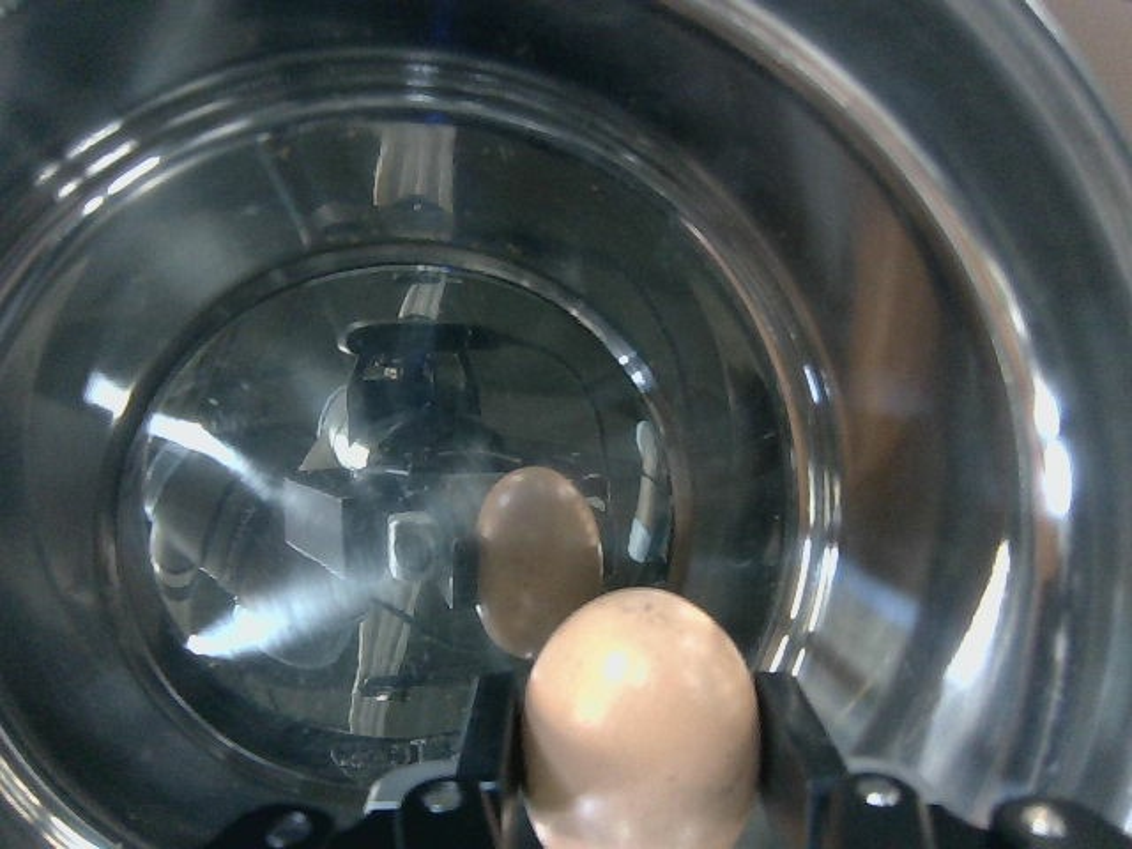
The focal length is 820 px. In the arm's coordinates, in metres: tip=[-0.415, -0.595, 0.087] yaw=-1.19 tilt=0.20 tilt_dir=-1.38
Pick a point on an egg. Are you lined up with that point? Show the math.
Egg: at (641, 708)
Where the gripper would land: (634, 720)
Gap right in the image ≈ -0.006 m
Gap up in the image ≈ 0.017 m
Image right, in the arm's axes = (cos(yaw), sin(yaw)) = (cos(-1.19), sin(-1.19)) = (0.372, -0.928)
Image up, in the arm's axes = (-sin(yaw), cos(yaw)) = (0.928, 0.372)
Move = gap right · image right + gap up · image up = -0.006 · (0.372, -0.928) + 0.017 · (0.928, 0.372) = (0.014, 0.012) m
Goal = tip + move = (-0.415, -0.595) + (0.014, 0.012) = (-0.401, -0.583) m
Distance to move = √(0.014² + 0.012²) = 0.018 m
Lined up (within 0.02 m)? 0.018 < 0.02, so yes
